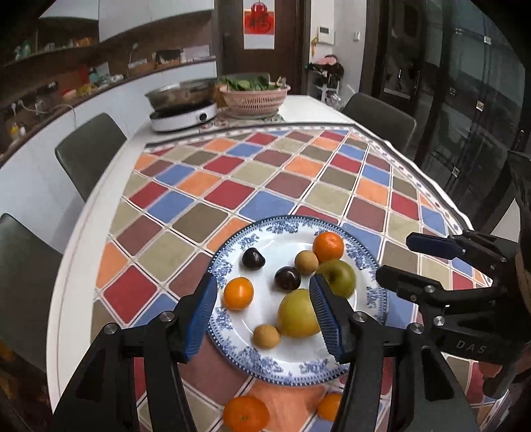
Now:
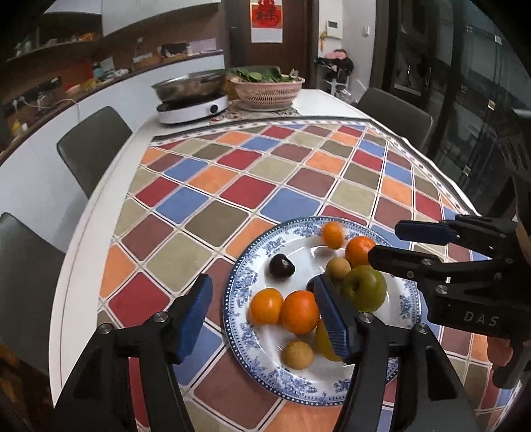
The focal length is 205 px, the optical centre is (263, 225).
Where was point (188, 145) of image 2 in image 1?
[177, 151]
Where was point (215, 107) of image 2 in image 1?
[204, 115]
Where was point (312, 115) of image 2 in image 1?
[296, 121]
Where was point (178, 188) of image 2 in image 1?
[167, 192]
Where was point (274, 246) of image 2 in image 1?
[248, 241]
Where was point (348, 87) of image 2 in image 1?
[338, 92]
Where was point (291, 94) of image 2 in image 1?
[277, 101]
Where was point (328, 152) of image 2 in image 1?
[308, 156]
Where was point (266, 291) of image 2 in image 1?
[238, 279]
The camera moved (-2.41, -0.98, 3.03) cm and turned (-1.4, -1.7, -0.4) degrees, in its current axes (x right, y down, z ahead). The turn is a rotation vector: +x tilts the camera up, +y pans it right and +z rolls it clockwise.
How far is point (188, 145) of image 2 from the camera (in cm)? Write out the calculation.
In image 1: (177, 151)
Lens distortion: too large to triangulate
Estimated depth ≈ 44.1 cm
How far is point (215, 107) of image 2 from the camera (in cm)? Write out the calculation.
In image 1: (204, 115)
Lens distortion: too large to triangulate
Estimated depth ≈ 52.4 cm
